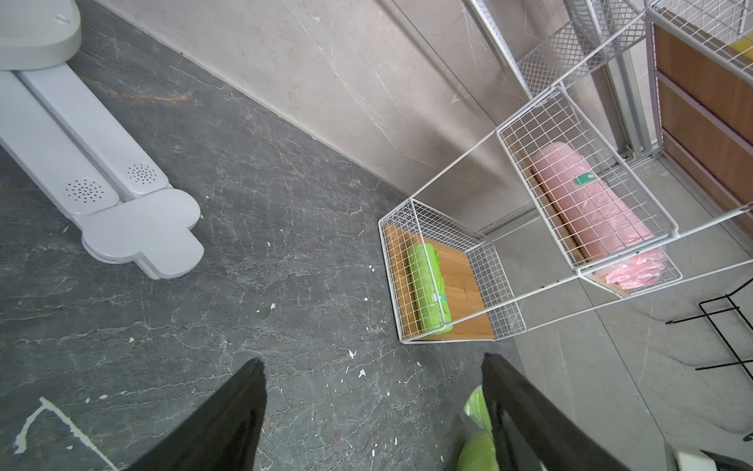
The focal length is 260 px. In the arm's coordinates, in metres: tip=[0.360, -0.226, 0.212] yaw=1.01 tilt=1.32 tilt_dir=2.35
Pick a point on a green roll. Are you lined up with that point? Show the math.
Green roll: pixel (432, 308)
Going straight down, the gripper lands at: (204, 437)
Offset right in the image ≈ 0.218 m
Offset up in the image ≈ 0.146 m
Image right, in the arm's axes = (cos(yaw), sin(yaw)) = (cos(1.01), sin(1.01)) = (0.532, 0.847)
Image up, in the arm's axes = (-sin(yaw), cos(yaw)) = (-0.847, 0.532)
Move = offset right × image right + offset up × image up = 0.218 × (0.532, 0.847) + 0.146 × (-0.847, 0.532) = (-0.008, 0.262) m
Target = tip + move = (0.360, -0.226) + (-0.008, 0.262) = (0.352, 0.036) m
Length of the move = √((-0.008)² + 0.262²) = 0.262 m
Lined up (within 0.02 m)? 0.262 ≥ 0.02, so no
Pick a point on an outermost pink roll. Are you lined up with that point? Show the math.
Outermost pink roll: pixel (608, 226)
Going straight down, the gripper lands at: (204, 437)
Offset right in the image ≈ 0.217 m
Offset up in the image ≈ 0.142 m
Image right, in the arm's axes = (cos(yaw), sin(yaw)) = (cos(1.01), sin(1.01)) = (0.532, 0.847)
Image up, in the arm's axes = (-sin(yaw), cos(yaw)) = (-0.847, 0.532)
Move = offset right × image right + offset up × image up = 0.217 × (0.532, 0.847) + 0.142 × (-0.847, 0.532) = (-0.005, 0.259) m
Target = tip + move = (0.360, -0.226) + (-0.005, 0.259) = (0.355, 0.033) m
Length of the move = √((-0.005)² + 0.259²) = 0.259 m
Lined up (within 0.02 m)? 0.259 ≥ 0.02, so no
